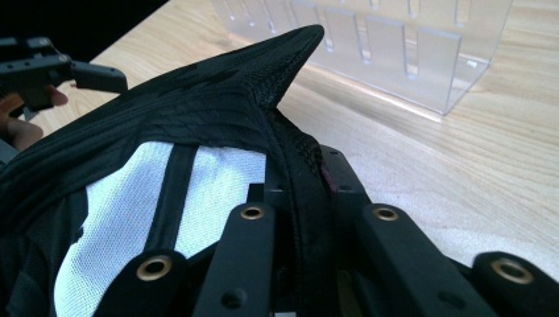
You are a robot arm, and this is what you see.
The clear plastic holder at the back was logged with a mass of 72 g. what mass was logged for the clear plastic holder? The clear plastic holder was logged at 72 g.
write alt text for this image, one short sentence A black gripper holds the edge of a dark fabric item with white mesh panels on a wooden table.
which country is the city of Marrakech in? Marrakech is in Morocco.
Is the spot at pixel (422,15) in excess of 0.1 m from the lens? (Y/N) Y.
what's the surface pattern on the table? light wood grain
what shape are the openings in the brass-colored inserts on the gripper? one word Round
